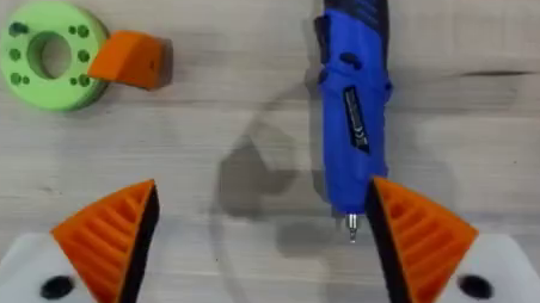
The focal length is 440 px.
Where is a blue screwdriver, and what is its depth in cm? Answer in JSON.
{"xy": [351, 26], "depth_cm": 31.3}
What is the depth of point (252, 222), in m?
0.37
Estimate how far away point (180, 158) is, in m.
0.37
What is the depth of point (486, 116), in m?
0.35
